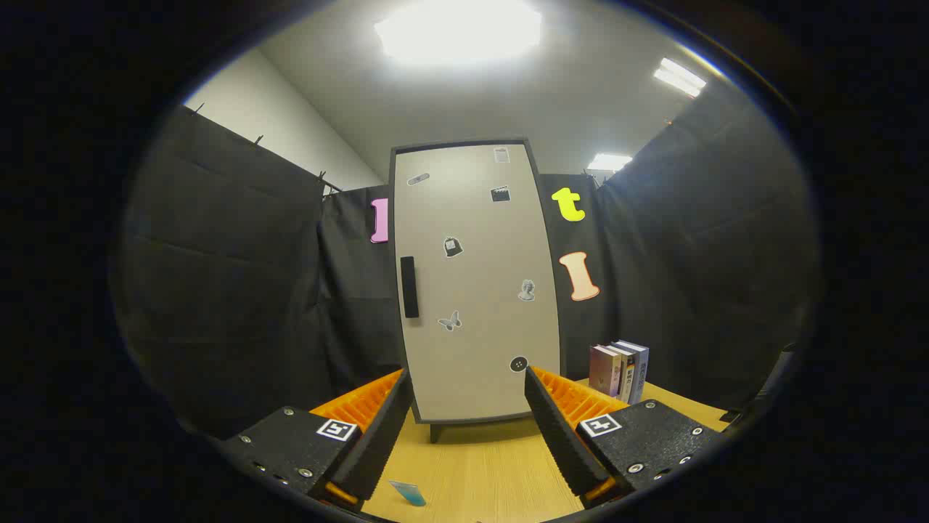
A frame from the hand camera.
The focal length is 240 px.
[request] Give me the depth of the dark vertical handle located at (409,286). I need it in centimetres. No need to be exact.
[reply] 50 cm
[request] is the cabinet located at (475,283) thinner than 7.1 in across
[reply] no
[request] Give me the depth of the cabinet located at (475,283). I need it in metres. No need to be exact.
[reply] 0.52 m
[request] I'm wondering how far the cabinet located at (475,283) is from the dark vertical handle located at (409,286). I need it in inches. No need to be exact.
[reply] 6 in
